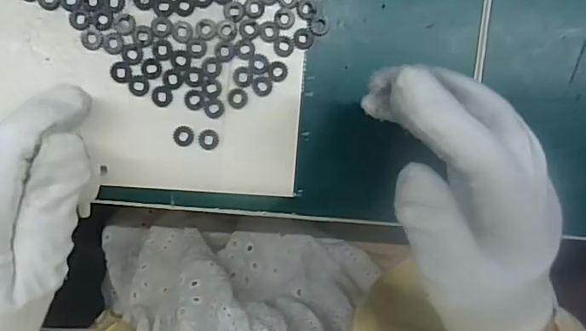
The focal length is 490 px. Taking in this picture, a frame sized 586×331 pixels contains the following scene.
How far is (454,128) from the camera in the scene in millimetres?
181

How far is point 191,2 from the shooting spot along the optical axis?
0.809ft

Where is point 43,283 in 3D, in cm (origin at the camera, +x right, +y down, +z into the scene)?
(-10.5, 5.0, 20.8)

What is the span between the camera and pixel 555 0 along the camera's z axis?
0.26m

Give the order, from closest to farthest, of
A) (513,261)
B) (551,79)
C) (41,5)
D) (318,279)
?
(513,261) < (41,5) < (551,79) < (318,279)

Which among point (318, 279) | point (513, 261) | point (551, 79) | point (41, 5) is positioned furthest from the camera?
point (318, 279)

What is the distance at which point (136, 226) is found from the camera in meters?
0.42

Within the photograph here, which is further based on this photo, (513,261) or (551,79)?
(551,79)

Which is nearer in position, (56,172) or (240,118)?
(56,172)

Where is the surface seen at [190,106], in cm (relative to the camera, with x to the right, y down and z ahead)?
(-5.3, -3.0, 25.3)

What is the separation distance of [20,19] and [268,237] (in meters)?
0.22

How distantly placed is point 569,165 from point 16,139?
0.947 ft

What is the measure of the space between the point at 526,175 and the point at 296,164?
0.11 m

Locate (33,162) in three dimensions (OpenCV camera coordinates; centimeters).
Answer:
(-10.6, -0.1, 20.0)

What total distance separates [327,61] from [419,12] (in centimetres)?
5.5

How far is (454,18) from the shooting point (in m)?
0.26

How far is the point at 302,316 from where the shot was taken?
1.056 feet

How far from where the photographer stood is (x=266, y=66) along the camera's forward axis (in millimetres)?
254

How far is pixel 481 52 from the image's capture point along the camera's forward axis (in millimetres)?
265

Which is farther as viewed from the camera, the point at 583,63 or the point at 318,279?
the point at 318,279

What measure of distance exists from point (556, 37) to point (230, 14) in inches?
6.92

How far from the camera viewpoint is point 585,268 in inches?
40.14

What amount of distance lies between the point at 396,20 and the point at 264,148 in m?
0.10
